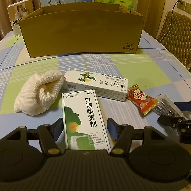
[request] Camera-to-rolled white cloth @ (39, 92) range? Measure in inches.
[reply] It's roughly 6.1 inches from the lens.
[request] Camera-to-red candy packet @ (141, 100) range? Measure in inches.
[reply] It's roughly 7.4 inches from the lens.
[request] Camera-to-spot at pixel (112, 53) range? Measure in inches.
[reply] It's roughly 12.2 inches from the lens.
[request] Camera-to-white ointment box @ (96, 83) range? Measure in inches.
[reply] It's roughly 7.7 inches from the lens.
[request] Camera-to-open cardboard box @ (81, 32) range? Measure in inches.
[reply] It's roughly 9.6 inches from the lens.
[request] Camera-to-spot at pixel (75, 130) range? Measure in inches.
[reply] It's roughly 5.2 inches from the lens.
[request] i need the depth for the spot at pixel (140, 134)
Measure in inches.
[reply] It's about 3.6 inches away.
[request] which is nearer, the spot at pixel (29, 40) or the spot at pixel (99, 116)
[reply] Pretty sure it's the spot at pixel (99, 116).
